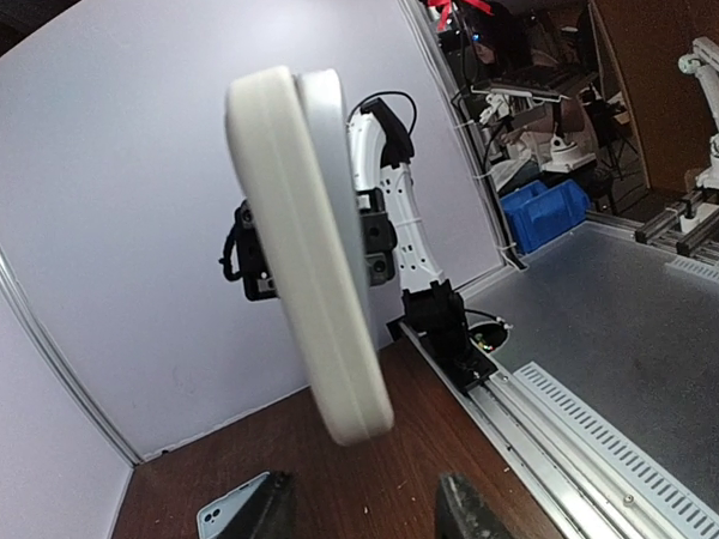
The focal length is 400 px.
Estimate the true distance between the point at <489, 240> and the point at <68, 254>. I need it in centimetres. 90.8 cm
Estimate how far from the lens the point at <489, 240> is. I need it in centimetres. 86.1 cm
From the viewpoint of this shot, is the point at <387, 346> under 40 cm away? nope
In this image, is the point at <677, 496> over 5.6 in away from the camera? yep
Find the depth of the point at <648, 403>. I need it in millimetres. 386 mm
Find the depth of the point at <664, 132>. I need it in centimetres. 209.7 cm
